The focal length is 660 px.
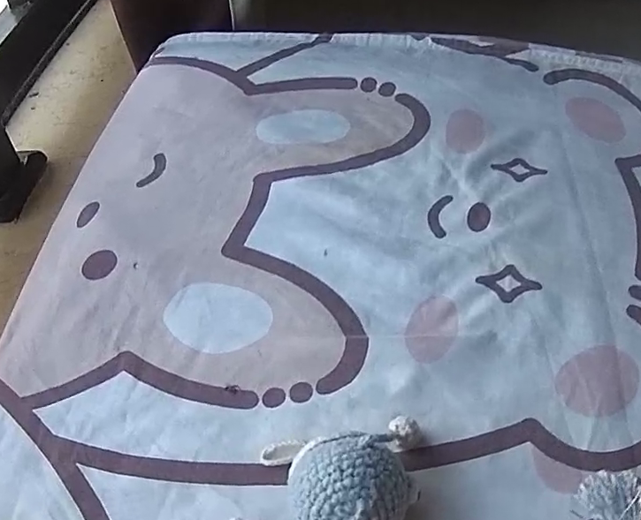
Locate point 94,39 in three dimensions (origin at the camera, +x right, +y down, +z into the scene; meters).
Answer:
(-0.265, -0.271, 0.724)

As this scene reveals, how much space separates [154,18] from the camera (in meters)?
0.574

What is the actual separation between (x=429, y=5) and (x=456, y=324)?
2.289 feet

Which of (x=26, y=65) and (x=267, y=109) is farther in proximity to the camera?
(x=26, y=65)

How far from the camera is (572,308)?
0.362m

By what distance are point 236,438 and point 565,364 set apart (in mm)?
180

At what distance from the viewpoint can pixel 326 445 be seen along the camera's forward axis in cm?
27.3

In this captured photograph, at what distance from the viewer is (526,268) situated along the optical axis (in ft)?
1.249

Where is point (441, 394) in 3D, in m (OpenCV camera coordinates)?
(0.063, 0.069, 0.332)

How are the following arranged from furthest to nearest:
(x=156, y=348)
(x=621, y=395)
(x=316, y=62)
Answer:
(x=316, y=62), (x=156, y=348), (x=621, y=395)

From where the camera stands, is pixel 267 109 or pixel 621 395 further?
pixel 267 109

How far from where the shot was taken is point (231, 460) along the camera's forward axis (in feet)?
1.047

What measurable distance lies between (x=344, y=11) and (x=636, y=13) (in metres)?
0.468

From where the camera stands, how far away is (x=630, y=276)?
37.5cm

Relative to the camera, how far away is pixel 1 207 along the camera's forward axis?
20.73 inches

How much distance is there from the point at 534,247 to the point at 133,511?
27.7cm

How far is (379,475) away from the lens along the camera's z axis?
10.22 inches

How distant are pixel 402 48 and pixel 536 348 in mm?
294

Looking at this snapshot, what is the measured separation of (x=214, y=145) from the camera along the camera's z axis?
475mm

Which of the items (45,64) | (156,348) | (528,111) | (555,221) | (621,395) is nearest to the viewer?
(621,395)

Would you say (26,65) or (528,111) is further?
(26,65)

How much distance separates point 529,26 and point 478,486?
77.3 cm

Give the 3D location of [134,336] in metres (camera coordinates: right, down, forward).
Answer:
(-0.109, 0.043, 0.375)
